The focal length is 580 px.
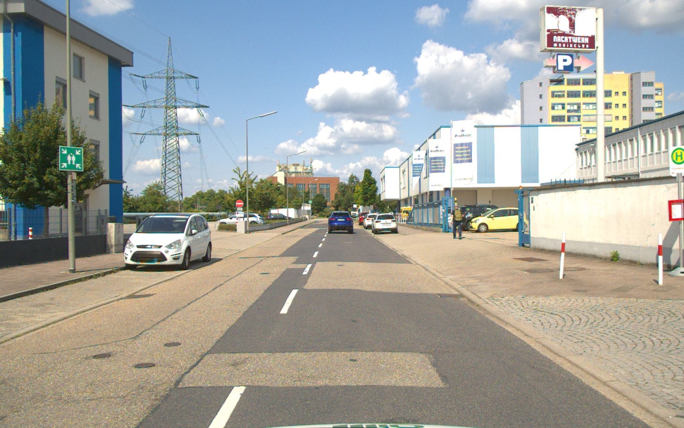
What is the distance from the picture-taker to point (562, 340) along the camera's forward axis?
7531 millimetres

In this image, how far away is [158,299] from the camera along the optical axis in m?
11.7

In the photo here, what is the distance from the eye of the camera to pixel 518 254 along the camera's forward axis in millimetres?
18915

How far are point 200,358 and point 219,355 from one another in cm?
30

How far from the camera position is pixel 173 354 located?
672 cm

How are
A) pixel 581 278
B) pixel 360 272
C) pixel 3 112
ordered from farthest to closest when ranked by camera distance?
pixel 3 112 > pixel 360 272 > pixel 581 278

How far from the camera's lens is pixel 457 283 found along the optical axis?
13.5 metres

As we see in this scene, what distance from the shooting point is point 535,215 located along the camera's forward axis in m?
20.0

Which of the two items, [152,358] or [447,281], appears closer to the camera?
[152,358]

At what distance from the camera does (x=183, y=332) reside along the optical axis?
799 centimetres

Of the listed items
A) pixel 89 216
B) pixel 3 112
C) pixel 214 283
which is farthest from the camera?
pixel 89 216

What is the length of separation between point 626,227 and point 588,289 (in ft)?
15.3

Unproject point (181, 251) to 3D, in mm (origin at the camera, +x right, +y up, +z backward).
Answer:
(-4917, -1161, -17011)

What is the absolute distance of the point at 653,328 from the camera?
772 cm

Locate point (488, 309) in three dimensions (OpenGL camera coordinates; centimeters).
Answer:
(250, -166, -1020)

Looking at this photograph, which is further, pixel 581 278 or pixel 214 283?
pixel 214 283

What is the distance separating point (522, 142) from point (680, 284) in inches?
2217

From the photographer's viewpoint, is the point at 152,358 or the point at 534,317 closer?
the point at 152,358

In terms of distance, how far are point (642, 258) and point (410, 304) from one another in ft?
24.2

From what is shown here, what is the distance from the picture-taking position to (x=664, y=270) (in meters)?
13.2

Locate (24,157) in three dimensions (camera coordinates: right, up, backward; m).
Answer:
(-12.28, 1.90, -21.85)

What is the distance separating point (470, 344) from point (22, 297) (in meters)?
9.21

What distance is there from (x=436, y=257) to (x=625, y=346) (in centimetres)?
1363
